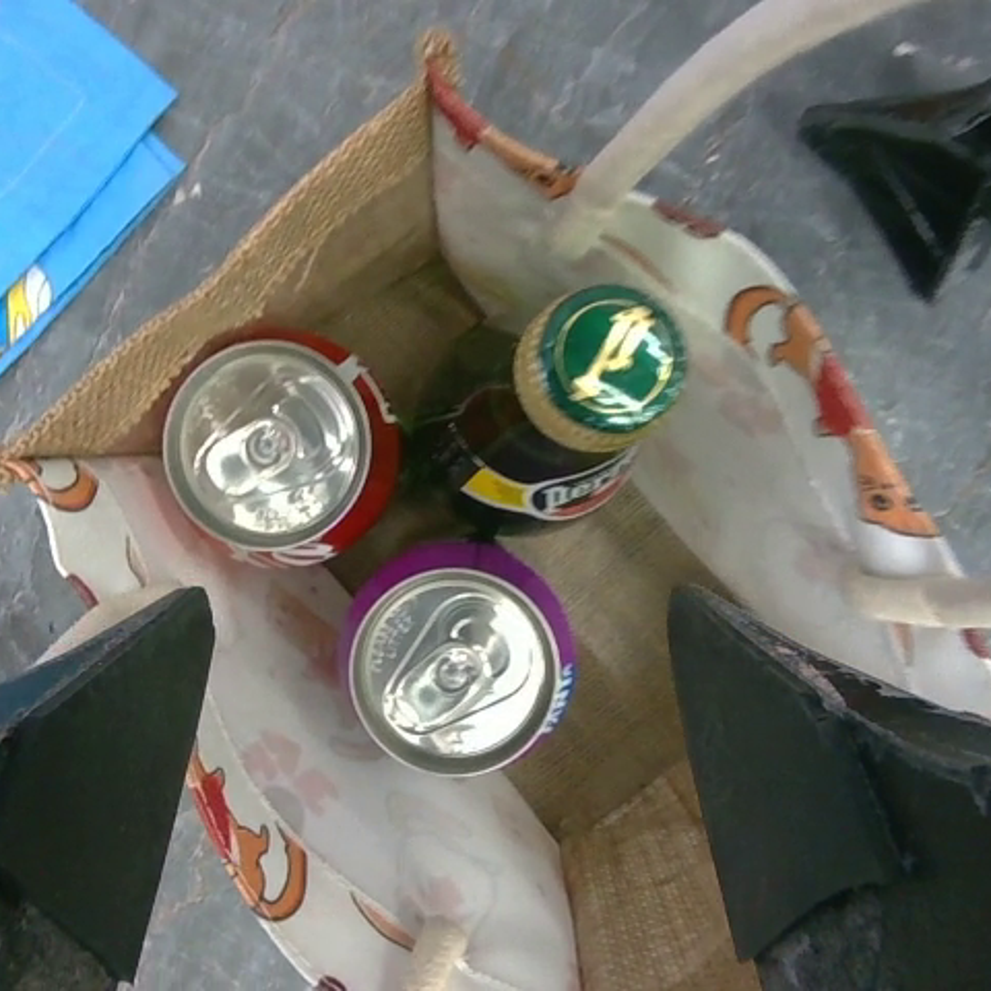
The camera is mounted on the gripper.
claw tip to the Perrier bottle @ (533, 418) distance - 3.8 cm
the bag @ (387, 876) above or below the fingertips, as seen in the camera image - below
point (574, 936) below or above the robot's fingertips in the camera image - below
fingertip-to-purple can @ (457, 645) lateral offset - 0.5 cm to the right
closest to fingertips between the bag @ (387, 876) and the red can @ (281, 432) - the red can
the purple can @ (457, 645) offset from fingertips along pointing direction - 2.1 cm
